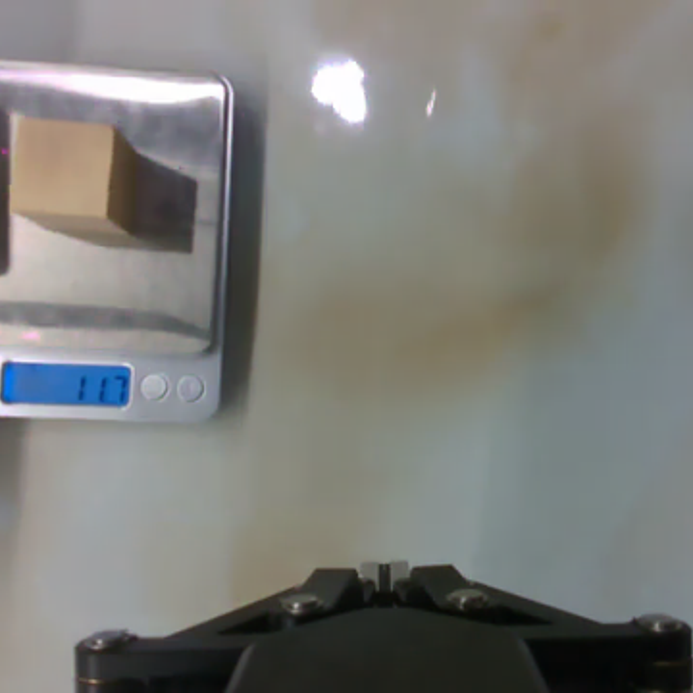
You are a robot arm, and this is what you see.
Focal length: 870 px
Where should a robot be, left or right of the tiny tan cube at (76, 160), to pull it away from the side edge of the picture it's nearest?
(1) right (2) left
1
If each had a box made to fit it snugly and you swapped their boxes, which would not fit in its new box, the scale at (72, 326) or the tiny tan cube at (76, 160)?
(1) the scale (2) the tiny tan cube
1
